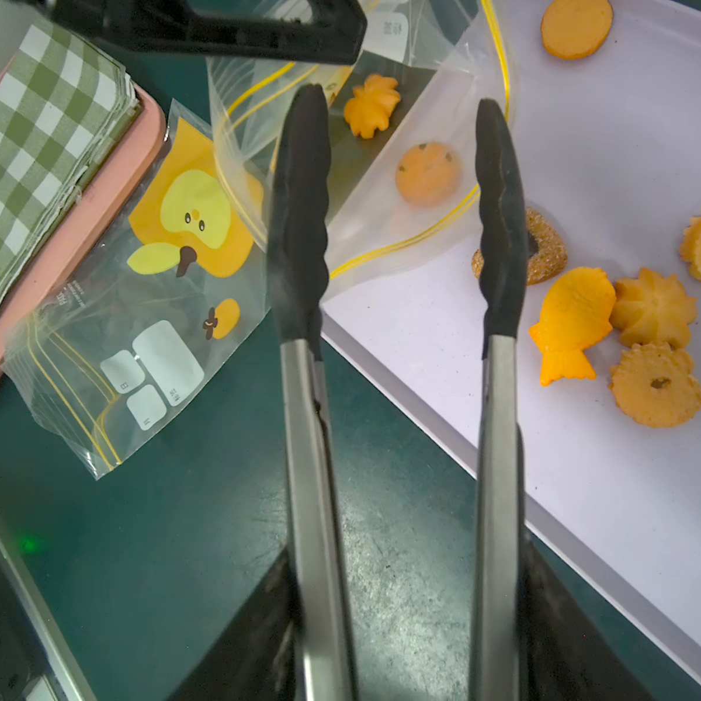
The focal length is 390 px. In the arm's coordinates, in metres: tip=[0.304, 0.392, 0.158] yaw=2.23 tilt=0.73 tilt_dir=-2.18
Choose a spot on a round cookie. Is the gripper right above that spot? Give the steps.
Round cookie: at (548, 261)
Where the gripper would land: (470, 493)
Gap right in the image: about 0.051 m
Gap up in the image: about 0.121 m
Image right, in the arm's axes = (cos(yaw), sin(yaw)) = (cos(2.23), sin(2.23)) = (-0.612, 0.790)
Image up, in the arm's axes = (-sin(yaw), cos(yaw)) = (-0.790, -0.612)
Move = gap right * image right + gap up * image up = 0.051 * (-0.612, 0.790) + 0.121 * (-0.790, -0.612) = (-0.127, -0.034) m
Target = tip + move = (0.304, 0.392) + (-0.127, -0.034) = (0.177, 0.358) m
Distance to move = sqrt((-0.127)^2 + (-0.034)^2) = 0.131 m
Lined up (within 0.02 m)? 0.131 >= 0.02, so no
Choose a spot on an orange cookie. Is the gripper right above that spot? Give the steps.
Orange cookie: at (427, 179)
Where the gripper would land: (470, 493)
Gap right in the image: about -0.020 m
Gap up in the image: about 0.184 m
Image right, in the arm's axes = (cos(yaw), sin(yaw)) = (cos(2.23), sin(2.23)) = (-0.612, 0.790)
Image up, in the arm's axes = (-sin(yaw), cos(yaw)) = (-0.790, -0.612)
Move = gap right * image right + gap up * image up = -0.020 * (-0.612, 0.790) + 0.184 * (-0.790, -0.612) = (-0.133, -0.128) m
Target = tip + move = (0.304, 0.392) + (-0.133, -0.128) = (0.171, 0.264) m
Distance to move = sqrt((-0.133)^2 + (-0.128)^2) = 0.185 m
Lined up (within 0.02 m)? 0.185 >= 0.02, so no
